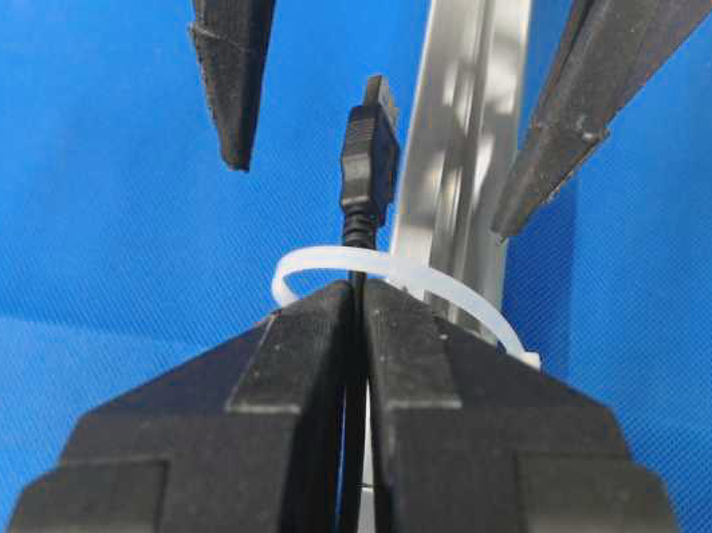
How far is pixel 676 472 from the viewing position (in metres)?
0.221

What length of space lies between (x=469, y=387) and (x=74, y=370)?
0.168m

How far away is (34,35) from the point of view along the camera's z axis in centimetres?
28.5

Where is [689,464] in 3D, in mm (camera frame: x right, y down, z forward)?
(85, 51, 222)

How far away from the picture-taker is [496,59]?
23.6cm

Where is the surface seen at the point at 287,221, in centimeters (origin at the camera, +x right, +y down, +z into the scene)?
(-2.0, -1.3, 25.4)

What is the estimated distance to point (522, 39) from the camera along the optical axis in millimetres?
239

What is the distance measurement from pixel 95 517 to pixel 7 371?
0.594 ft

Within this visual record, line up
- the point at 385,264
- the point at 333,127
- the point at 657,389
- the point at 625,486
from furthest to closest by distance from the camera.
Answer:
the point at 333,127 > the point at 657,389 > the point at 385,264 > the point at 625,486

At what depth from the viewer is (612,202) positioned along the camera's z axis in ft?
0.839

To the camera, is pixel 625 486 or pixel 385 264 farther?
pixel 385 264

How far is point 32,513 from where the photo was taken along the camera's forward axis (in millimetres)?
69

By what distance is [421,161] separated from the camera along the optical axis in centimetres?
22.7

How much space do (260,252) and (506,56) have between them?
0.286 feet

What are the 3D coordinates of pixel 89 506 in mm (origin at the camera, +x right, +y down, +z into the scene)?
(-21, 19, 70)

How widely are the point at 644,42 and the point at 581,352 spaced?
134 mm

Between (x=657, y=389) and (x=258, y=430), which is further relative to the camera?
(x=657, y=389)

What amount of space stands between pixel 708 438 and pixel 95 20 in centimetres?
22.6

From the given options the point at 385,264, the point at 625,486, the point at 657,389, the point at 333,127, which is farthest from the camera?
the point at 333,127

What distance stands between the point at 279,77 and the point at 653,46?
17.6 cm

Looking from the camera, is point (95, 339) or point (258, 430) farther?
point (95, 339)

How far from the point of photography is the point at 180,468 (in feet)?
0.245

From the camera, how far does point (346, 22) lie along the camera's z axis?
0.285 meters
